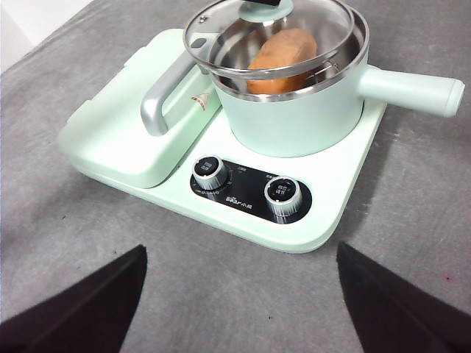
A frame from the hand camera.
### How far left or right, up or down, and forward or back must the fingertips move to reach the steamer at (294, 109)? A rough figure will do. Spell it out.
right forty-seven millimetres; up twenty millimetres; forward one hundred ninety-four millimetres

### wrist camera vertical offset from the tool axis to the potato at (282, 56)
A rough figure will do. Spell it out.
up sixty-three millimetres

### How far should the end effector advance along its axis to be level with the hovering lid at (268, 34)? A rough figure will do. Spell it out.
two hundred sixty-five millimetres

### Follow the gripper's pointing line: does it get within 50 millimetres of the hovering lid at (268, 34)? (Y/N)
N

